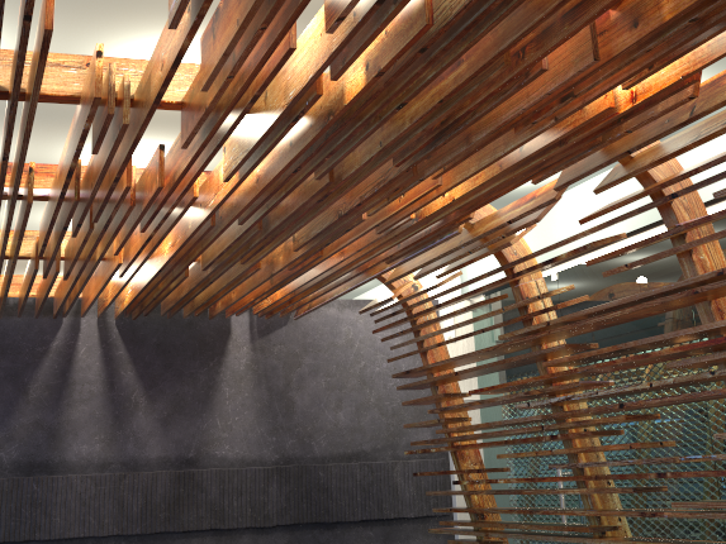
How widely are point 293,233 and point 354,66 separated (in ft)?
7.83

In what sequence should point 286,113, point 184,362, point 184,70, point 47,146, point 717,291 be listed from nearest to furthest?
1. point 286,113
2. point 184,70
3. point 717,291
4. point 47,146
5. point 184,362

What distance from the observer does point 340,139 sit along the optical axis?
456 cm

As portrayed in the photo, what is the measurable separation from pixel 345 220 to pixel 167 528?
3986mm

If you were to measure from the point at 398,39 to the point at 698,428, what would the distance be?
4346 mm

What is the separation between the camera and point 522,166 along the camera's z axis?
5.12m

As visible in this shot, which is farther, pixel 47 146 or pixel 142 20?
pixel 47 146

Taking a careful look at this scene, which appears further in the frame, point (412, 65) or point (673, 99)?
point (673, 99)

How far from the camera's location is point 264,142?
15.2 feet

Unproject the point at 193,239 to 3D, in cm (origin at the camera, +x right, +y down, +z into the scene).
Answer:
(-98, -19, 645)

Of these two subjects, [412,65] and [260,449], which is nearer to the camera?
[412,65]

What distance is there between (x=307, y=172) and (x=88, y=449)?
15.5 ft

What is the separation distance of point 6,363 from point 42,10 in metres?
5.90

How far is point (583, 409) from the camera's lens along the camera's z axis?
6.08m

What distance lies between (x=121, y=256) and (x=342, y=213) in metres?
1.72

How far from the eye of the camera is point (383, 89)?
155 inches

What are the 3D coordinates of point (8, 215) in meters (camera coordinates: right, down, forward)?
(-1.75, -0.28, 5.52)

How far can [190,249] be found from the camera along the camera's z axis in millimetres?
6594

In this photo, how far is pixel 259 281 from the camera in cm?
781

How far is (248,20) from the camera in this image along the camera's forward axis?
326 centimetres

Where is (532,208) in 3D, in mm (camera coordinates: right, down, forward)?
(874, -330, 5757)

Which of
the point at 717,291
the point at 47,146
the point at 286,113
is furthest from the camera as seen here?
the point at 47,146

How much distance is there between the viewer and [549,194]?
224 inches
